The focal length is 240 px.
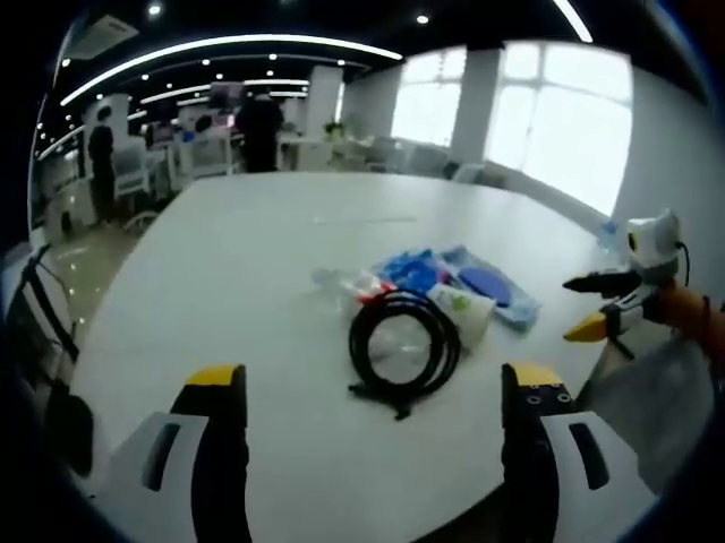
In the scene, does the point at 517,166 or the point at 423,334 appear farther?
the point at 517,166

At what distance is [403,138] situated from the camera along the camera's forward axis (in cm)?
389.1

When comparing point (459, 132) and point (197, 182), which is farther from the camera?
point (459, 132)

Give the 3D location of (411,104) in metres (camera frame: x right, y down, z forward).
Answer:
(0.706, -2.865, 3.565)

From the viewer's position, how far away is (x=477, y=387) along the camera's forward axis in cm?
22.5

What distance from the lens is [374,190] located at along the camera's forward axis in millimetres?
859

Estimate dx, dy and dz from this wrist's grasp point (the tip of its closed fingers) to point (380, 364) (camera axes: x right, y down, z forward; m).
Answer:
(0.011, 0.057, 0.119)

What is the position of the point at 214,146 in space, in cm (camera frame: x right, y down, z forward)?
(-157.3, -118.6, 180.7)

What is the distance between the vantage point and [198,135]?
172.1cm

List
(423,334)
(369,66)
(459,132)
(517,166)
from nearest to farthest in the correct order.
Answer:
1. (423,334)
2. (517,166)
3. (459,132)
4. (369,66)

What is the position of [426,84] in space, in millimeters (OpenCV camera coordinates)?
(913, -3043, 3133)

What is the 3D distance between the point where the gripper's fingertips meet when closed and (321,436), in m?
0.11

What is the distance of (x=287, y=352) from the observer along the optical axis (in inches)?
9.31

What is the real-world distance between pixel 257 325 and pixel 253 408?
0.11 m

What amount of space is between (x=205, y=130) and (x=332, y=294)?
8.646ft

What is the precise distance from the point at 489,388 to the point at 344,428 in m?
0.16

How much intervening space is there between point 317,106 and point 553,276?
5.69 m

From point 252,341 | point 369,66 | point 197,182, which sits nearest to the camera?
point 252,341

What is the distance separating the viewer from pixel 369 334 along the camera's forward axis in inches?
9.11

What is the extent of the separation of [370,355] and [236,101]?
345.1cm

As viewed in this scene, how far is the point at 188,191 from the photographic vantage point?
2.180ft

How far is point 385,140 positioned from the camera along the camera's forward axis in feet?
9.24

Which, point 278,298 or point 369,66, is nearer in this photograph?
point 278,298

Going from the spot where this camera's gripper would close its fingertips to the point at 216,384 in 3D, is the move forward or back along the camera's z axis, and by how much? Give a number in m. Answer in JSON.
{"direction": "back", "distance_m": 0.047}

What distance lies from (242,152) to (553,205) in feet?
11.13

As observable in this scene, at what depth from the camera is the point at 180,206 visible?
543 mm

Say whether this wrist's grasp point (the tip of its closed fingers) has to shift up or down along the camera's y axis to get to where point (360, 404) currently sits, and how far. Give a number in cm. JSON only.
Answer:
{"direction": "down", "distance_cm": 8.0}
